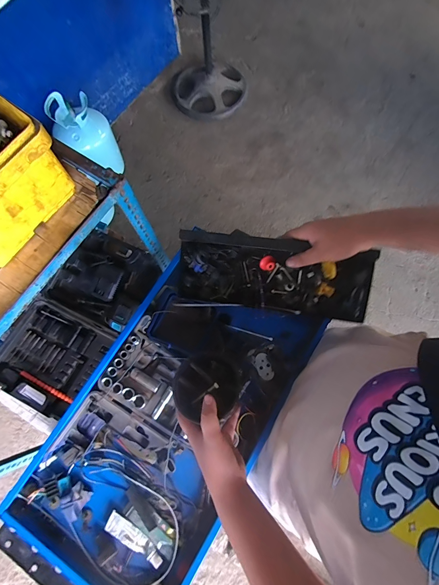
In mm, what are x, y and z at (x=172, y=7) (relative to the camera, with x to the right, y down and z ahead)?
(-218, -1317, 1391)

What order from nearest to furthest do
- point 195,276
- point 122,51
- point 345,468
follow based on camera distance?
point 345,468, point 195,276, point 122,51

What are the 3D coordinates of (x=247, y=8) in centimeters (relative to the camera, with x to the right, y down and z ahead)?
(13.6, -139.6, 147.9)

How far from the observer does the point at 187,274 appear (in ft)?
1.689

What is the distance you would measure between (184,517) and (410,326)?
3.913 ft

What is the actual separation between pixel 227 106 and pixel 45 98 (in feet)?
2.786

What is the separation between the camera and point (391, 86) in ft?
5.330

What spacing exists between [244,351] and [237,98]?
1.487m

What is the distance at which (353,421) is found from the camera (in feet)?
0.862

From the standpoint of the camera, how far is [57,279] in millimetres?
1031

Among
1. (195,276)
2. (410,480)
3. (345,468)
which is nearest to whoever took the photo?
(410,480)

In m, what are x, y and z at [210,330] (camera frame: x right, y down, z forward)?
(-0.018, 0.076, 0.607)

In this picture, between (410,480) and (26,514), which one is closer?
(410,480)

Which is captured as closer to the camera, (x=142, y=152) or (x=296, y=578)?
(x=296, y=578)

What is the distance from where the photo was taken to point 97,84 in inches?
52.69

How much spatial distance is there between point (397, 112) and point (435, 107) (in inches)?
7.90

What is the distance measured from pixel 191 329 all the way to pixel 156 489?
0.979ft

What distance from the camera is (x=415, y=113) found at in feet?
5.555

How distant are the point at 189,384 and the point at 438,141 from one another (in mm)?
2135

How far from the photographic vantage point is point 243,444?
564mm

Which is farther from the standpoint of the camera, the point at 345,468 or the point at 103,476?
the point at 103,476

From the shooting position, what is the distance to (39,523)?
1.799ft

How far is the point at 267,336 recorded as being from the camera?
0.612 m
